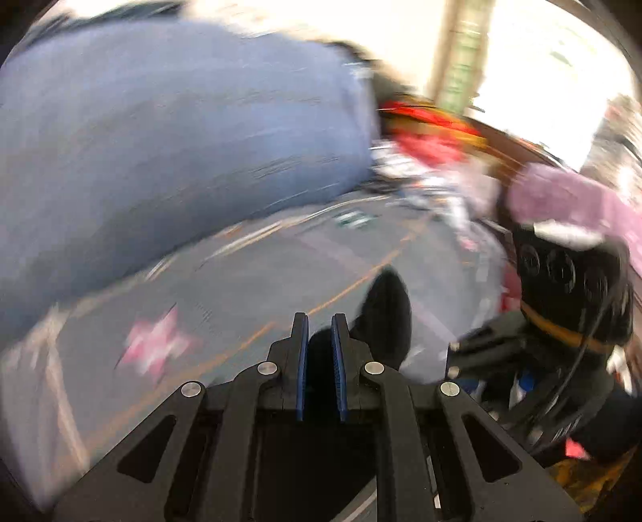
[request] I'd like the distance from the camera to the surface at (373, 163). [cm] Return JSON.
[reply] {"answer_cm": 76.2}
[request] How far is the large pale blue cushion at pixel (173, 132) from where the picture was taken, in cm? Return JSON.
[reply] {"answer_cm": 29.9}
[request] Does the surface at (169, 288) appear closer to the camera than the surface at (246, 231) in this picture? Return JSON.
[reply] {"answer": true}
[request] Tell me the depth offset from the surface at (474, 379) to the surface at (328, 305). [cm] Return JSON.
[reply] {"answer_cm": 17.8}
[request] What's the distance from my viewpoint to the surface at (369, 243), in cm? Return JSON.
[reply] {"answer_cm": 46.6}
[request] At what distance from the camera does the surface at (419, 215) appear, in cm? Return JSON.
[reply] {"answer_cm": 62.6}
